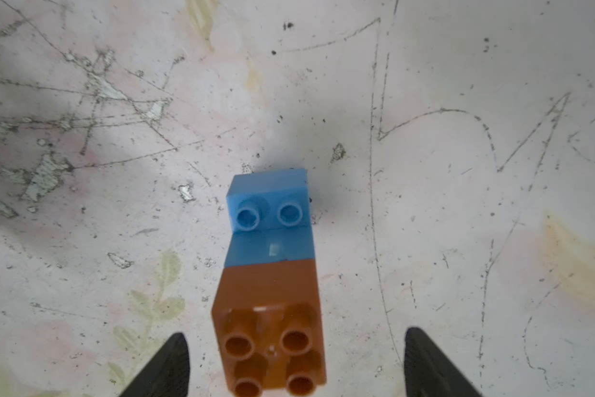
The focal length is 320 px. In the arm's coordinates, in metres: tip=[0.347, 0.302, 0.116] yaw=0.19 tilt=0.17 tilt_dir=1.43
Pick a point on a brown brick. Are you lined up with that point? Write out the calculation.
Brown brick: pixel (267, 293)
Where the gripper would land: (295, 351)
Gap right in the picture ~ -0.008 m
Gap up in the picture ~ 0.014 m
Picture right, in the arm's axes = (cos(yaw), sin(yaw)) = (cos(0.19), sin(0.19)) = (0.982, 0.189)
Picture up, in the arm's axes = (-sin(yaw), cos(yaw)) = (-0.189, 0.982)
Move = gap right * picture right + gap up * picture up = -0.008 * (0.982, 0.189) + 0.014 * (-0.189, 0.982) = (-0.011, 0.012) m
Goal = tip + move = (0.347, 0.302) + (-0.011, 0.012) = (0.336, 0.314) m
Length of the move = sqrt((-0.011)**2 + 0.012**2) = 0.016 m
Lined up (within 0.02 m)? 0.016 < 0.02, so yes
